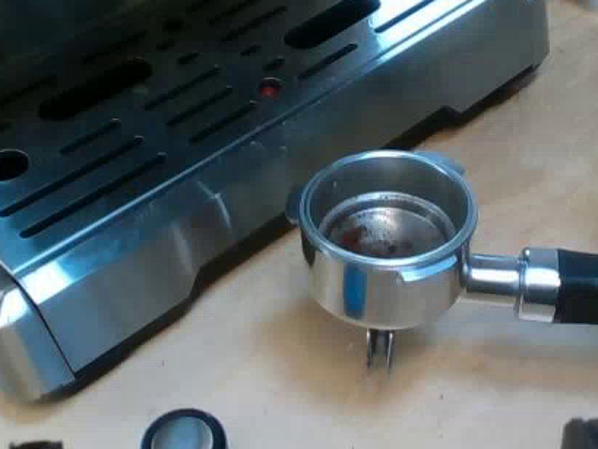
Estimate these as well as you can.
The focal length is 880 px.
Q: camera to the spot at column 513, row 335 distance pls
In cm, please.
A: 36.3 cm
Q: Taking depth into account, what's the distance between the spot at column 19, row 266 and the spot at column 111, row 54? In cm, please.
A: 13.3 cm
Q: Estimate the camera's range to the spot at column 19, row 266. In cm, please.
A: 32.0 cm
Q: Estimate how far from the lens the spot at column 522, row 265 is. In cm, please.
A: 30.7 cm
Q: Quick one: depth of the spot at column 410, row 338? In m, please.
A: 0.364 m
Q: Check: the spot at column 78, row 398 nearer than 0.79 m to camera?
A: yes
